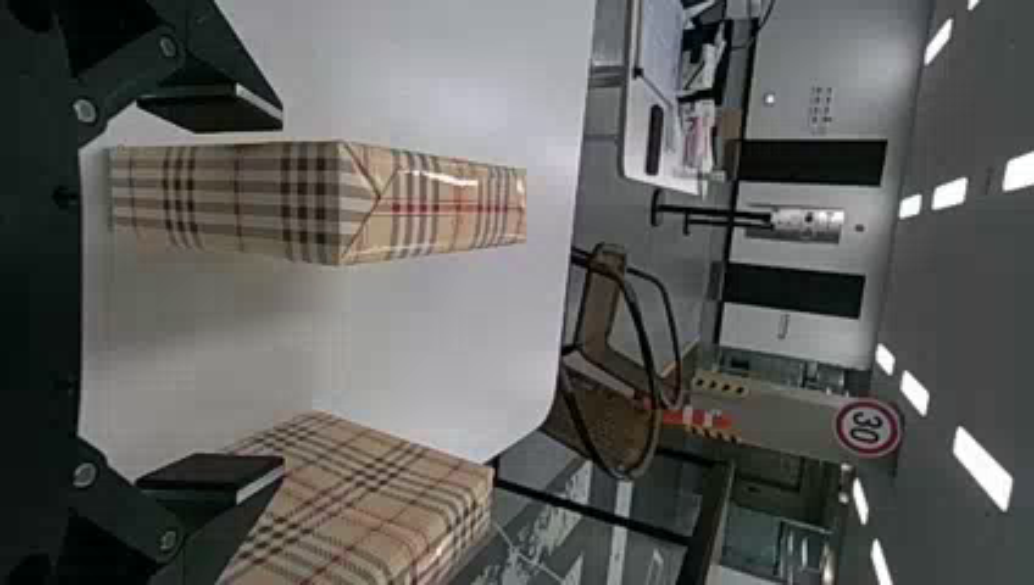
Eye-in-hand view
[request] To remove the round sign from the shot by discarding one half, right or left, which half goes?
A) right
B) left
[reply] A
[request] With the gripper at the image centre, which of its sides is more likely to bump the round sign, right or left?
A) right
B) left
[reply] A
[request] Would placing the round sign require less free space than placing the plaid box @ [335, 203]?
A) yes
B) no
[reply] B
